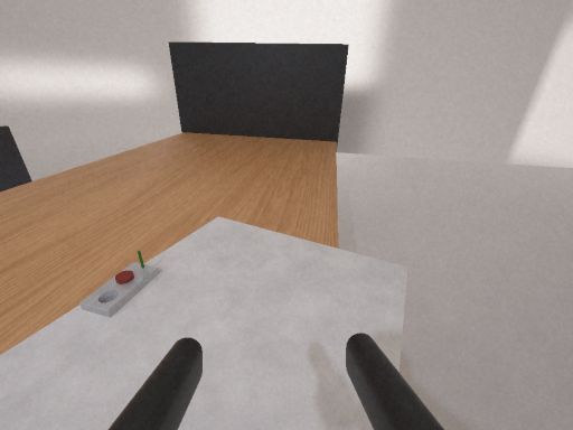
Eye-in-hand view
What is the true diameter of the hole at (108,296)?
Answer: Approx. 0.026 meters
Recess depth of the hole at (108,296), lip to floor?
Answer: Approx. 0.010 meters
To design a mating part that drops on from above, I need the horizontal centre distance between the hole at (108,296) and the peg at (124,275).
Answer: Approx. 0.040 meters
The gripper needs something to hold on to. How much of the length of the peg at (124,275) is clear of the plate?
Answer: Approx. 0.007 meters
